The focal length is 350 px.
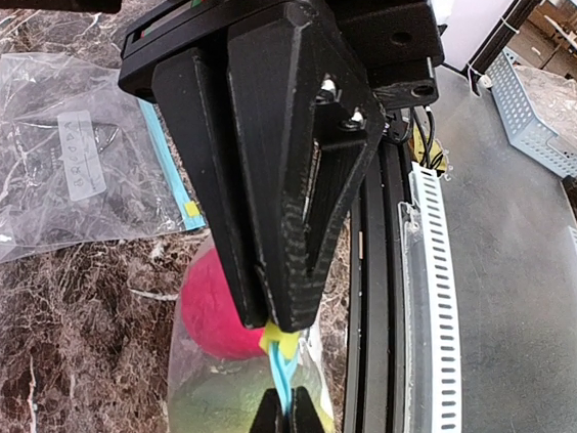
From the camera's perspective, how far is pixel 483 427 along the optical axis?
26.6 cm

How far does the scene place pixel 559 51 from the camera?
3124 mm

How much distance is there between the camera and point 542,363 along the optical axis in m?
0.326

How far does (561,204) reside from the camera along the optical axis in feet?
1.707

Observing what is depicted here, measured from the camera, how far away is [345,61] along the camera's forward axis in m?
0.087

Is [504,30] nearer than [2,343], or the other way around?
[2,343]

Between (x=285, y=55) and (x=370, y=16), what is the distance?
1.19 inches

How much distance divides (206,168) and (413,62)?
0.233ft

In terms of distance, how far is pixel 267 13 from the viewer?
0.231ft

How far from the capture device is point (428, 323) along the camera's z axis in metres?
0.308

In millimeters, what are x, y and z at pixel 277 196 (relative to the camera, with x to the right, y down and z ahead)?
(-2, -5, 79)

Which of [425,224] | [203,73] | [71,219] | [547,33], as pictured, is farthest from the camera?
[547,33]

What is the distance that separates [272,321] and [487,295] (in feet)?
1.154

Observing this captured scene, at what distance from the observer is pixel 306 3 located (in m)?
0.069

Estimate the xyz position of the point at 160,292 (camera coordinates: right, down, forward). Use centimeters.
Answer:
(-9.8, 5.8, 25.3)

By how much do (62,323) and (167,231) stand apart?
11.4cm

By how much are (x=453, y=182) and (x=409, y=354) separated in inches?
9.61

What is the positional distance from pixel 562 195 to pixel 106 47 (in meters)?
0.802

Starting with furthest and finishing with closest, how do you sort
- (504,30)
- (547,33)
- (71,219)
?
(547,33)
(504,30)
(71,219)

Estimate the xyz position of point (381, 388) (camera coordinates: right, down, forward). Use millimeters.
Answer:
(79, 145, 265)

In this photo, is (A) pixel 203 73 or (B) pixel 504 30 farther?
(B) pixel 504 30

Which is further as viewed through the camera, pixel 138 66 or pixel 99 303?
pixel 99 303

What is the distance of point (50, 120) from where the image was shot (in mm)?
293
